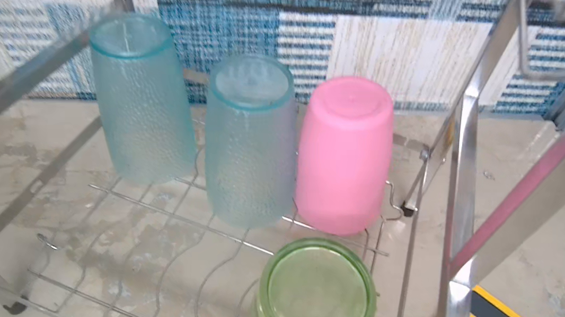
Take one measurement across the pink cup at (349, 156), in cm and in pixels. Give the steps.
True span ≈ 6.9 cm
Edges: (298, 150), (390, 161)
Span in the image = √((390 − 298)² + (161 − 150)²) = 93 px
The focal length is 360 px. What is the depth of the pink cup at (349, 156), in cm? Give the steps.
Distance = focal length × true span ÷ span in the image = 360 × 6.9 ÷ 93 = 26.7 cm
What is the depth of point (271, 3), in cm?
41.7
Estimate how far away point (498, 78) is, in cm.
49.6
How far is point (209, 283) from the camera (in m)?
0.336
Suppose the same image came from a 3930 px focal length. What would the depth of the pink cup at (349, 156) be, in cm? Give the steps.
Distance = focal length × true span ÷ span in the image = 3930 × 6.9 ÷ 93 = 291.6 cm
